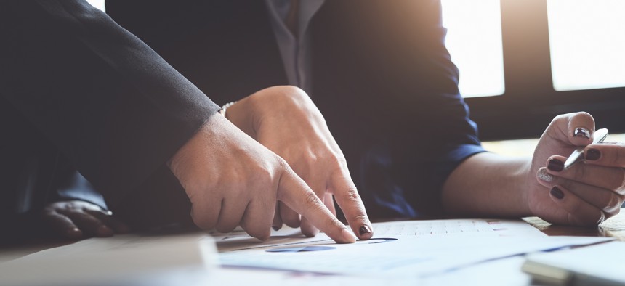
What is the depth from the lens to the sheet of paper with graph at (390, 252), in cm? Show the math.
Edges: (218, 257), (614, 239)
True size parallel to the image plane ≈ 33.9 cm
Size in pixels = sqrt((614 - 218)^2 + (257 - 239)^2) = 396 px
Focal length ≈ 520 px
Depth = focal length * true size / size in pixels = 520 * 33.9 / 396 = 44.5 cm
